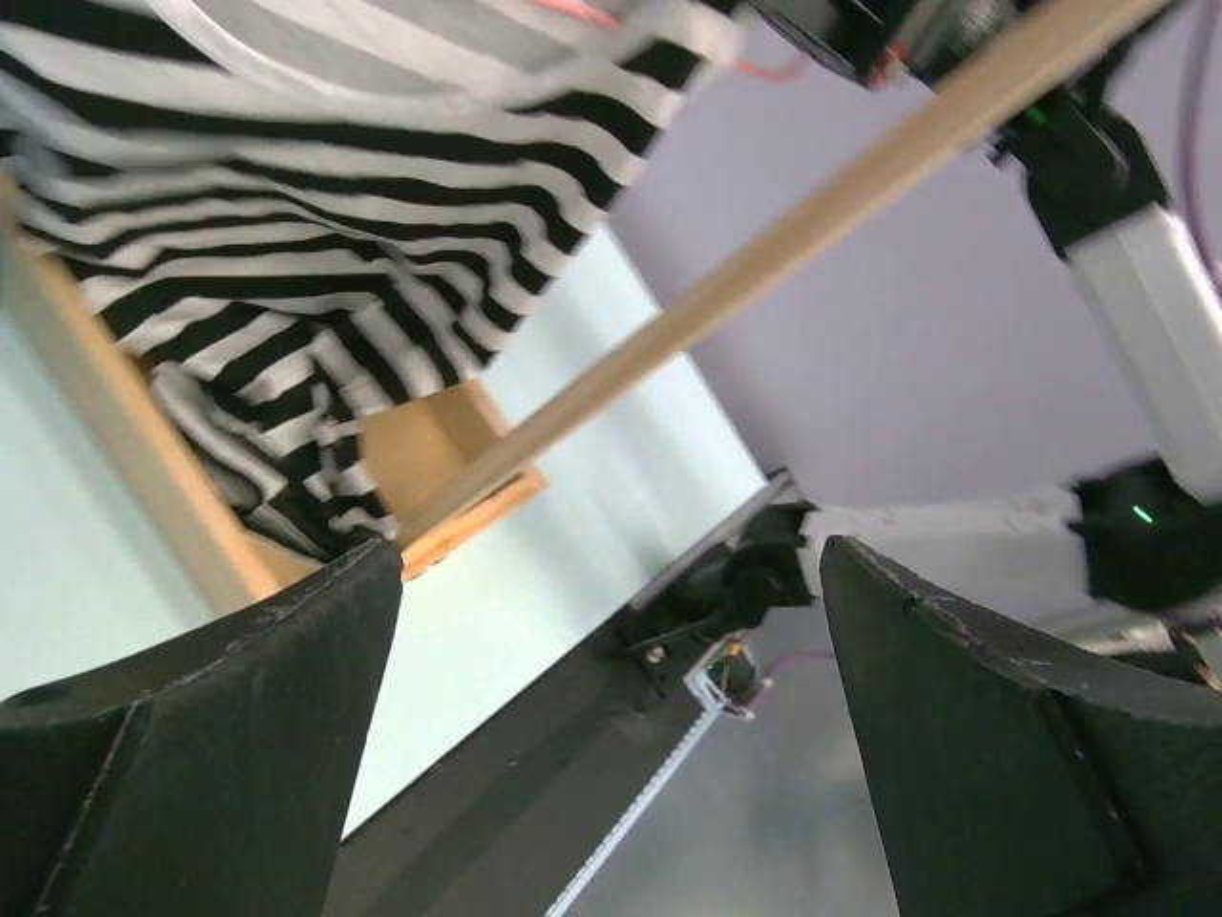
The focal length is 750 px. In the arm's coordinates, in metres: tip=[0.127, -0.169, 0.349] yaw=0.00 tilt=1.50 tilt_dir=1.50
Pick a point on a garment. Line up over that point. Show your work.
Garment: at (319, 253)
Going straight down, the gripper lands at: (156, 797)
Offset right in the picture ≈ -0.025 m (as if seen from straight overhead; perspective puts the point's pixel right of the landing spot)
Offset up in the picture ≈ 0.283 m
Picture right, in the arm's axes = (cos(yaw), sin(yaw)) = (cos(0.00), sin(0.00)) = (1.000, 0.000)
Picture up, in the arm's axes = (-sin(yaw), cos(yaw)) = (0.000, 1.000)
Move = offset right · picture right + offset up · picture up = -0.025 · (1.000, 0.000) + 0.283 · (0.000, 1.000) = (-0.025, 0.283) m
Goal = tip + move = (0.127, -0.169) + (-0.025, 0.283) = (0.102, 0.114) m
Length of the move = √((-0.025)² + 0.283²) = 0.284 m
Lined up to begin with (within 0.02 m)? 0.284 ≥ 0.02, so no
